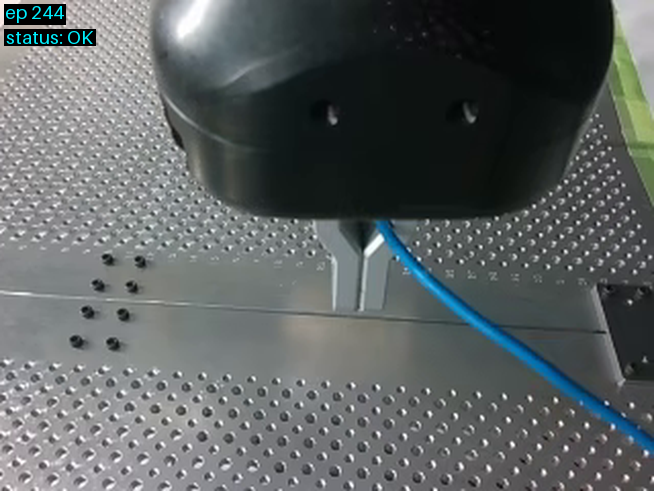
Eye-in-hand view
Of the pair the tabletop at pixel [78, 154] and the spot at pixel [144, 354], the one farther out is the tabletop at pixel [78, 154].
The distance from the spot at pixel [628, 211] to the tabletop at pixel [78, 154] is 23 in.
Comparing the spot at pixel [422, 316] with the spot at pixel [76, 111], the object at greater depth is the spot at pixel [76, 111].
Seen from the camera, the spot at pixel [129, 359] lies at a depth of 20 in.
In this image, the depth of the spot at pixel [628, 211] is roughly 25 in.
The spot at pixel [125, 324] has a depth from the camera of 21 in.
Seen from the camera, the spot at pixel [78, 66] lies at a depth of 31 in.
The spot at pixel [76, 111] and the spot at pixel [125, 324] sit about 13 in from each other.
